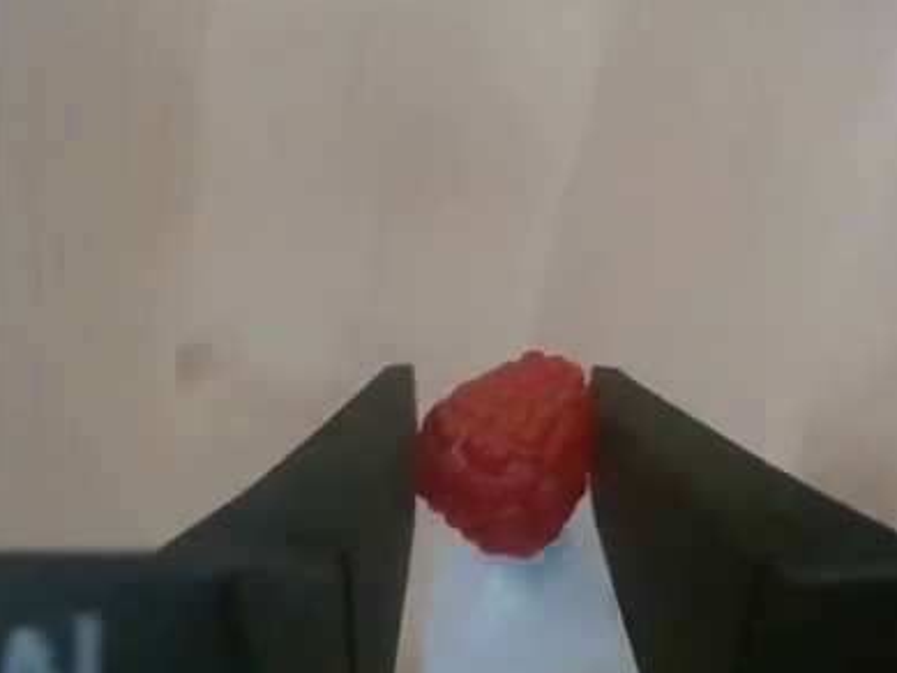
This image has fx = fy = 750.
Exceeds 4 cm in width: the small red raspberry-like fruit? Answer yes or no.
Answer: No
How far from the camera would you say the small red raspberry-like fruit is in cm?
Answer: Approximately 9.1 cm
